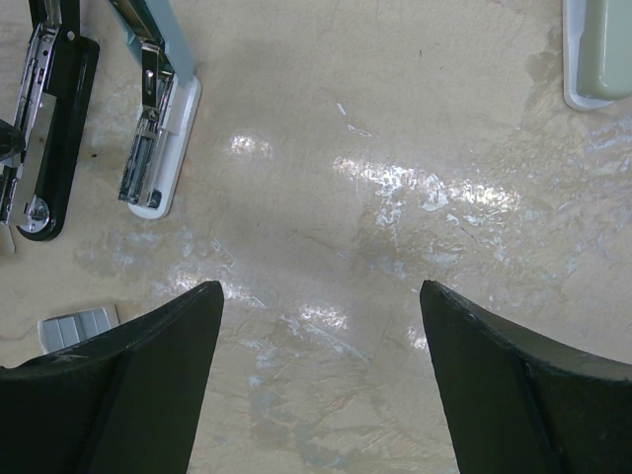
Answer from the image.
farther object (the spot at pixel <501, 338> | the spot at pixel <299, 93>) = spot at pixel <299, 93>
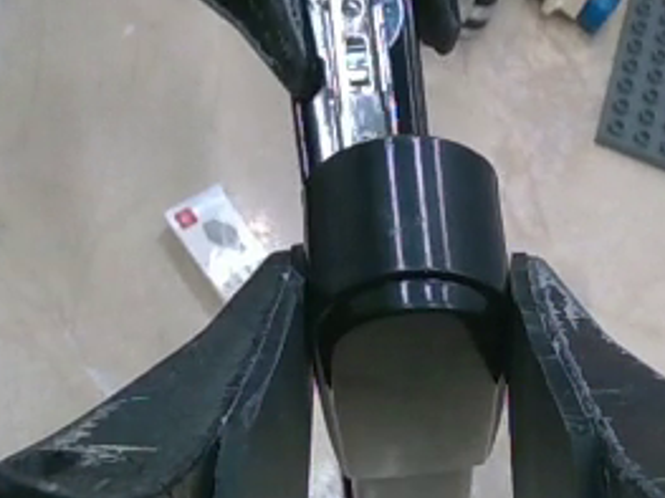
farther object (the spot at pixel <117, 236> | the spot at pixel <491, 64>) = spot at pixel <491, 64>
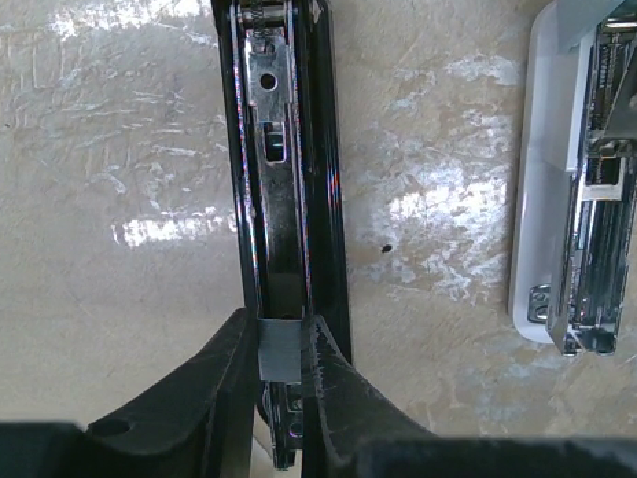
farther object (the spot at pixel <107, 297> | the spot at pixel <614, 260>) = spot at pixel <107, 297>
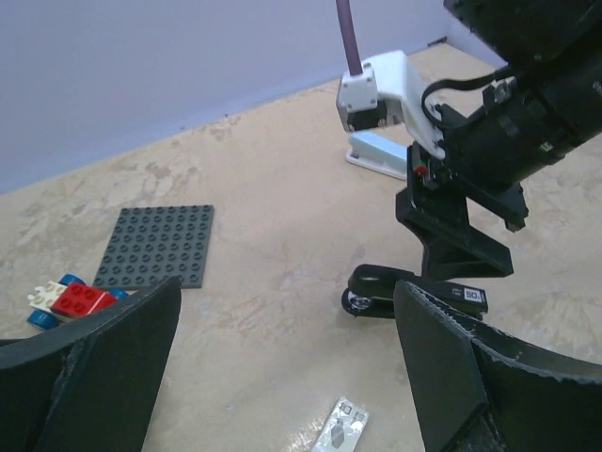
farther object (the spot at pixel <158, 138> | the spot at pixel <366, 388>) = spot at pixel <158, 138>
